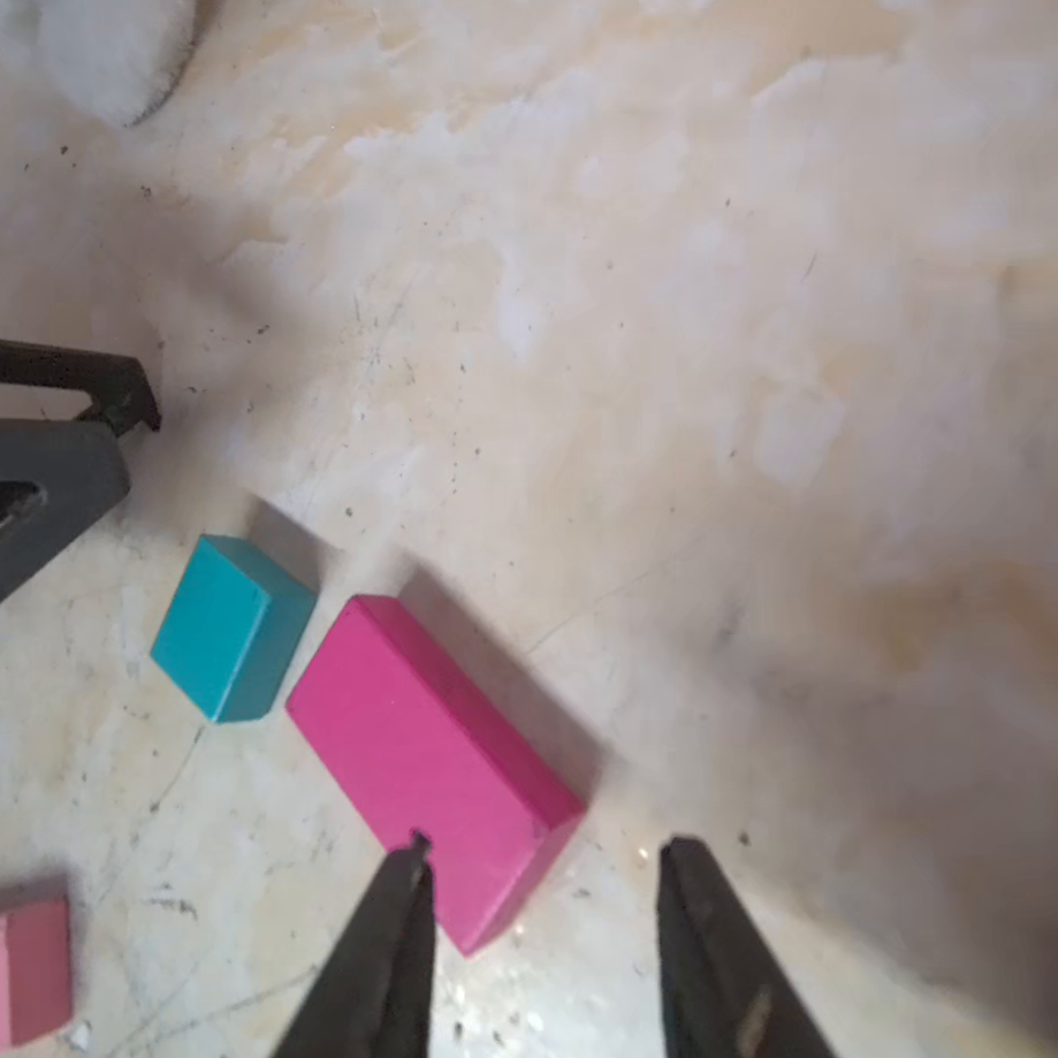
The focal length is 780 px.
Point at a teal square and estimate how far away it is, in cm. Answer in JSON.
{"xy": [241, 609], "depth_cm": 17.2}
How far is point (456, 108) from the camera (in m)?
0.19
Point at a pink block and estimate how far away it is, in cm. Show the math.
Pixel: (425, 753)
Endpoints: (317, 650), (531, 888)
Apparent size = √((531 - 317)² + (888 - 650)²) = 320 px
True size ≈ 6.0 cm
Depth = focal length · true size / apparent size = 780 · 6.0 / 320 = 14.6 cm
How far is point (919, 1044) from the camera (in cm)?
11.4
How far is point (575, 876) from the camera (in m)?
0.14
